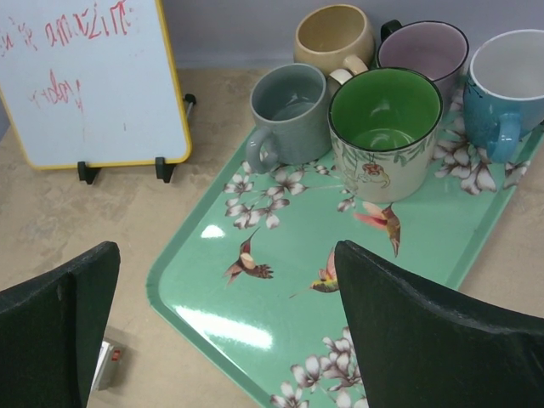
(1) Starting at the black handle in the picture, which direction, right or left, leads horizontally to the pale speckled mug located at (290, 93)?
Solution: left
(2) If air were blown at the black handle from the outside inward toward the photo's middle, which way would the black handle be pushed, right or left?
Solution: left
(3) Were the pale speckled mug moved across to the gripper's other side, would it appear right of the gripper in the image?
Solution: no
